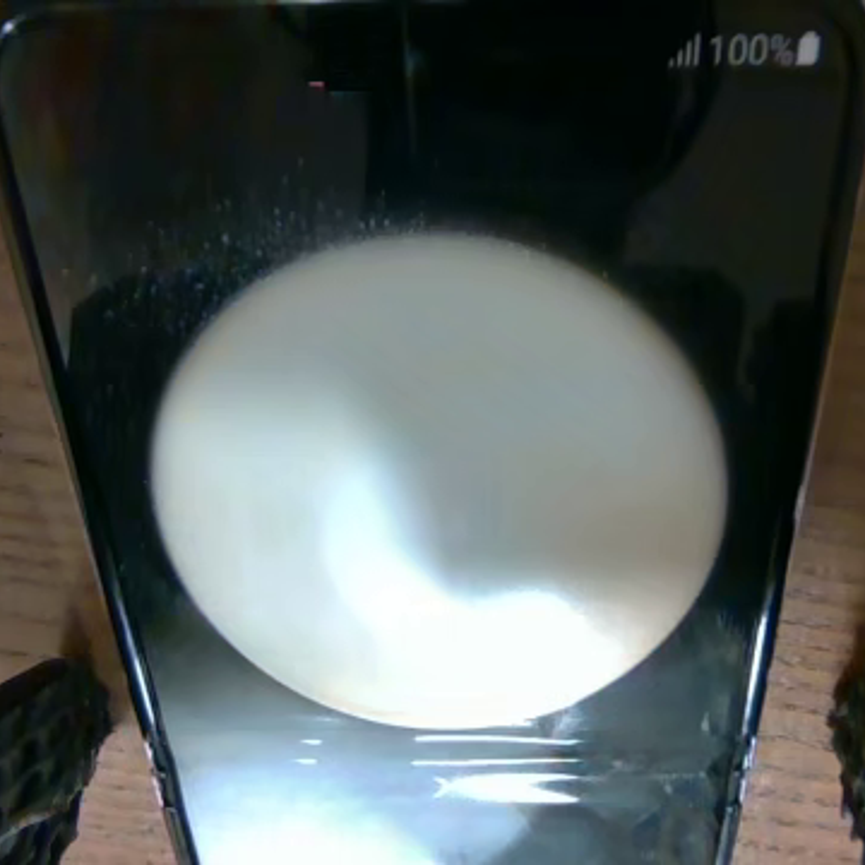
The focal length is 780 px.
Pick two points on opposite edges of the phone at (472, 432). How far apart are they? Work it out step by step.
Real size ≈ 7.0 cm
Opposite edges: (63, 432), (810, 432)
Size in pixels = 810 - 63 = 747 px
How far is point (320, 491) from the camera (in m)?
0.073
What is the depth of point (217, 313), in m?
0.067
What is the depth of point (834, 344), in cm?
7.7
